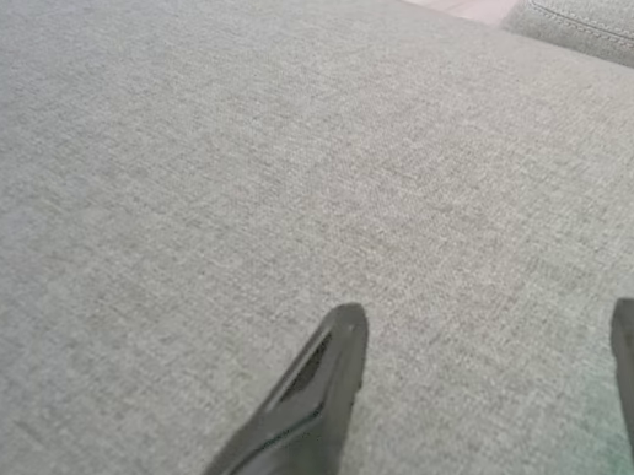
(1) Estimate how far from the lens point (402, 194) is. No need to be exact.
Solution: 16 cm
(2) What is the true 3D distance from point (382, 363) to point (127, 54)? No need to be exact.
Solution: 16 cm
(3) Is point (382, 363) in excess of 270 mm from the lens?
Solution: No
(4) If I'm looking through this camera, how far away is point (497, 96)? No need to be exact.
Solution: 21 cm
